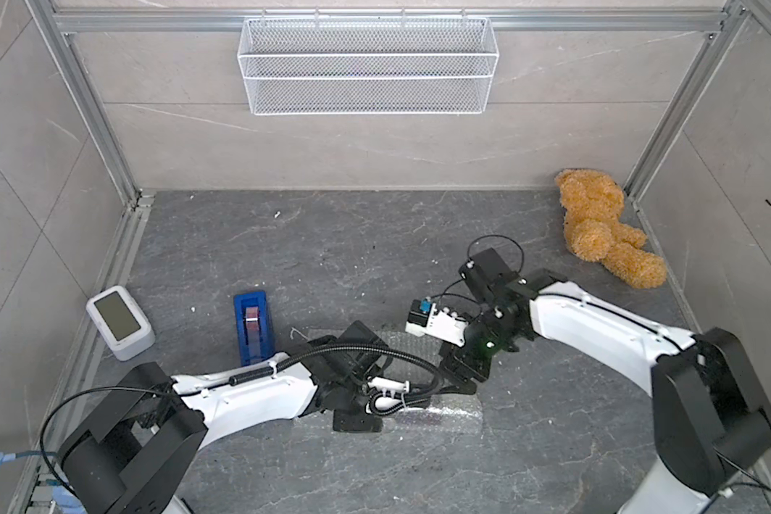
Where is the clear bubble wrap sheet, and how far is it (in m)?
(454, 412), 0.842 m
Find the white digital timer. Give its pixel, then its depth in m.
(122, 323), 0.964 m
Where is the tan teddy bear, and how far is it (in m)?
(587, 222), 0.969 m
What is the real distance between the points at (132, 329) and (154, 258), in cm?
20.7
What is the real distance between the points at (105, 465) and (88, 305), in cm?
60.6
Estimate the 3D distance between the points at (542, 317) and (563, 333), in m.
0.029
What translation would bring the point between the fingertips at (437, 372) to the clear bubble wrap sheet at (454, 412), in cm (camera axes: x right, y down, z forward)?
2.3, 5.6, -3.3
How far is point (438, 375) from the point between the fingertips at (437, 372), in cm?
7.8
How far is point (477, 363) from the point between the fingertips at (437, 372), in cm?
10.5
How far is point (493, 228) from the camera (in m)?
1.167
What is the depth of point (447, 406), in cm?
84.5
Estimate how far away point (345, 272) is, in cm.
109.4
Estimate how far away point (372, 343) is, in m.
0.711
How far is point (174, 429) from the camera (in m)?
0.451
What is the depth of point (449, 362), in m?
0.790
